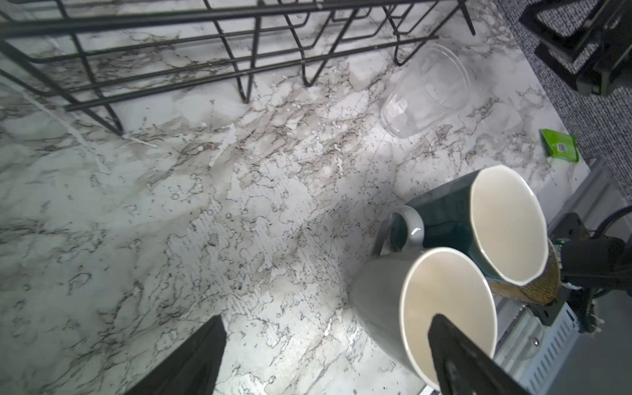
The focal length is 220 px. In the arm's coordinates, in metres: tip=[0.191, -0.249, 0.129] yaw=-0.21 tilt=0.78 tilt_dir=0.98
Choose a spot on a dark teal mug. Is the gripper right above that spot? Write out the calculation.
Dark teal mug: pixel (508, 240)
Going straight down, the gripper lands at: (278, 291)
Gap right in the image ≈ 0.172 m
Gap up in the image ≈ 0.041 m
Image right, in the arm's axes = (cos(yaw), sin(yaw)) = (cos(-0.21), sin(-0.21)) = (0.978, -0.208)
Image up, in the arm's axes = (-sin(yaw), cos(yaw)) = (0.208, 0.978)
Move = gap right × image right + gap up × image up = 0.172 × (0.978, -0.208) + 0.041 × (0.208, 0.978) = (0.177, 0.004) m
Goal = tip + move = (0.191, -0.249) + (0.177, 0.004) = (0.368, -0.245) m
Length of the move = √(0.177² + 0.004²) = 0.177 m
Lined up (within 0.02 m)? 0.177 ≥ 0.02, so no
